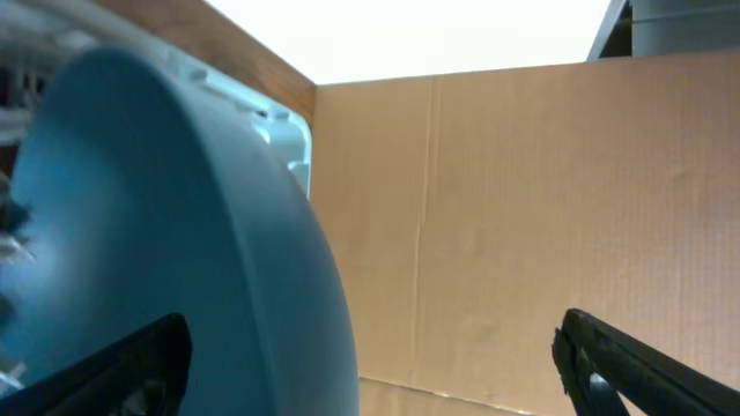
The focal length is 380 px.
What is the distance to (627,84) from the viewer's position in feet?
1.33

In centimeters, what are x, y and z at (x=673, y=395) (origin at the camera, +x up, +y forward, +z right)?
(-3.1, 6.1, 5.0)

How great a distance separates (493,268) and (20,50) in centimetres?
44.3

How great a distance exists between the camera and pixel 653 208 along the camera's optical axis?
0.39m

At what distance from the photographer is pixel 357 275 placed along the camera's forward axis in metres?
0.51

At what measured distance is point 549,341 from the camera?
41.6cm

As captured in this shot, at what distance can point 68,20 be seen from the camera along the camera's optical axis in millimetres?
168

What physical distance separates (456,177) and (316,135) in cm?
21.6

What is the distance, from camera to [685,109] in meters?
0.38

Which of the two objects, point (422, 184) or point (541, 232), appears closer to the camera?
point (541, 232)

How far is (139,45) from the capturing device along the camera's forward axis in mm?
199

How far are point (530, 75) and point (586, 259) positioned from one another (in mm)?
223

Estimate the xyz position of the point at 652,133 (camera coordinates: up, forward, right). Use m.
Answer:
(0.077, 0.393, 0.303)

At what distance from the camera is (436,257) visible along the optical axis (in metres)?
0.47

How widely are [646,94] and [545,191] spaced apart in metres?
0.14

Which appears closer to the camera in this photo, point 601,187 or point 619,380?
point 619,380

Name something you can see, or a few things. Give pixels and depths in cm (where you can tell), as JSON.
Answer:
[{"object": "dark blue plate", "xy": [174, 231]}, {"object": "cardboard wall", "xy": [522, 208], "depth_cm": 43.9}]
